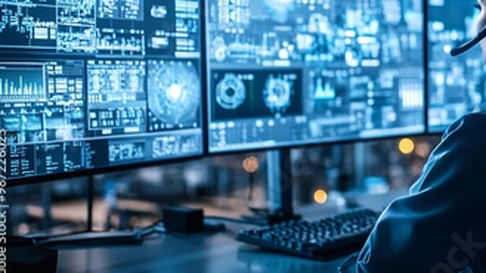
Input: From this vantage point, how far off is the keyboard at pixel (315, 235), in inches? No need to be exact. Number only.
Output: 87
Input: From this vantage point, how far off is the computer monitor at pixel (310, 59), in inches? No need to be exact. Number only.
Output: 100
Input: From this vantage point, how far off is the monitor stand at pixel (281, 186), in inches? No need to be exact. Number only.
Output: 102
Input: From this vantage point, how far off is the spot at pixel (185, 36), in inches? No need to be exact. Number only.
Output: 90
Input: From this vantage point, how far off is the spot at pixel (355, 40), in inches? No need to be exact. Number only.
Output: 104
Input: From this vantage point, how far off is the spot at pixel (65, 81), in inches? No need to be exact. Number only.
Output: 82
